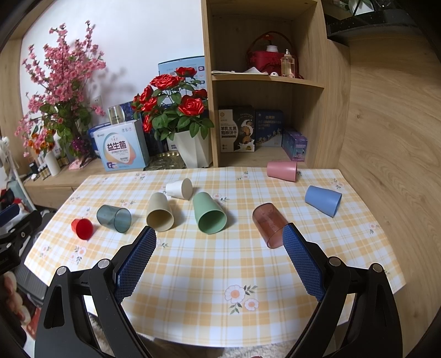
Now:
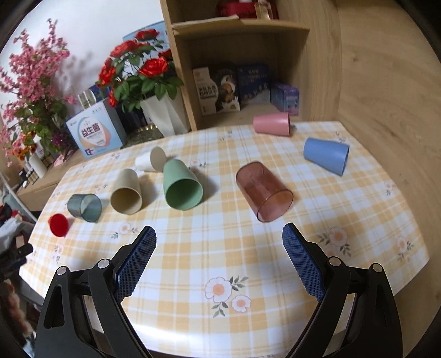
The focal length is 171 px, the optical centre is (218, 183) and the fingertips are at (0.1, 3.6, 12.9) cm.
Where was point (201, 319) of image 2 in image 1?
[221, 315]
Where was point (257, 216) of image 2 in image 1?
[267, 243]
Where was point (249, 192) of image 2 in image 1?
[261, 225]
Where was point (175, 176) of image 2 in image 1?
[206, 207]
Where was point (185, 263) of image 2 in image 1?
[210, 274]
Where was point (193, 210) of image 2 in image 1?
[216, 235]
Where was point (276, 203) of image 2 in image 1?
[281, 235]
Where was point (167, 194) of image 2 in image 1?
[199, 220]
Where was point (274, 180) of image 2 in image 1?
[281, 218]
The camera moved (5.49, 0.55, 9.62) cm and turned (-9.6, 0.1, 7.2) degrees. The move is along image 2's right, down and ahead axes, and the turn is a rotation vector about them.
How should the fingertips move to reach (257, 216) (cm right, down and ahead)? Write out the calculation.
Match in image 1: (267, 243)
Lens distortion: too large to triangulate
Depth ≈ 25.4 cm
Right of the camera ≈ 6.1 cm
Down from the camera ≈ 5.1 cm
Offset = (right, down, depth) - fingertips = (6.1, 5.1, 25.4) - (0.1, 3.6, 12.9) = (6.0, 1.5, 12.5) cm
Between the fingers? no
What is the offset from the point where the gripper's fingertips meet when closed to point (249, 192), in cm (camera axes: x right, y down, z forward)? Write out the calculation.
Match in image 1: (261, 225)
Lens distortion: too large to triangulate
Depth ≈ 27.2 cm
Right of the camera = (x - centre x) · depth / focal length = (249 - 218) · 27.2 / 171 = 4.9 cm
Down from the camera = (y - centre y) · depth / focal length = (192 - 183) · 27.2 / 171 = 1.4 cm
Offset = (right, down, depth) - fingertips = (4.9, 1.4, 27.2) - (0.1, 3.6, 12.9) = (4.8, -2.2, 14.3) cm
Between the fingers? no
